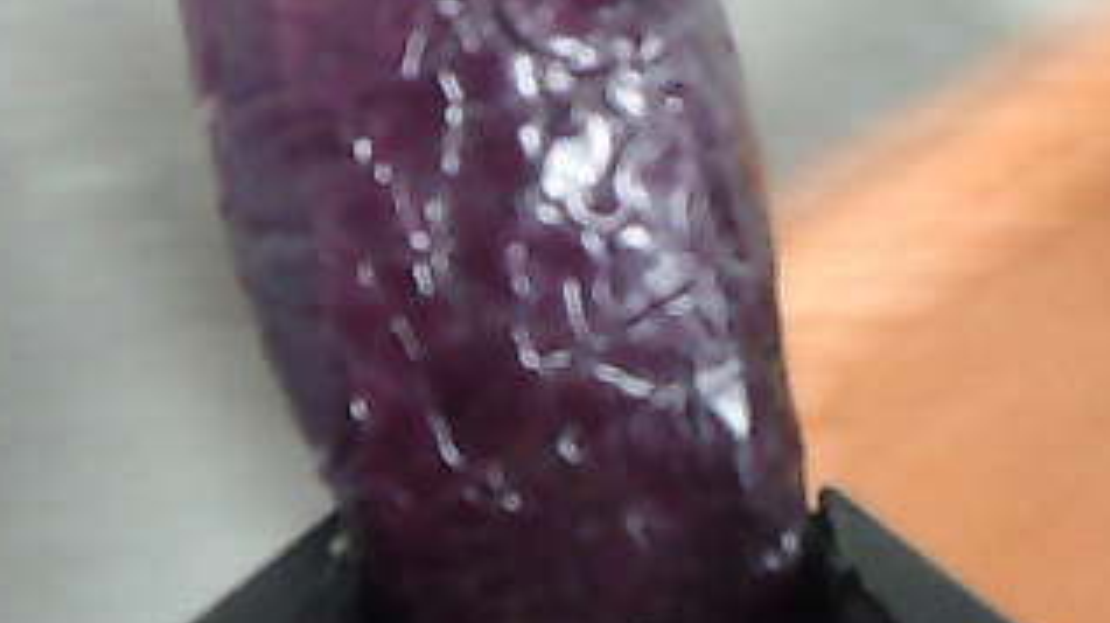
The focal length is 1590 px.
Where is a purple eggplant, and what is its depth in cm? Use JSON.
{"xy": [467, 61], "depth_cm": 10.3}
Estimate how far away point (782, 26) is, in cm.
48.1
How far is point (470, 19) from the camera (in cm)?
10.2
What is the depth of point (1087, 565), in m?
0.390
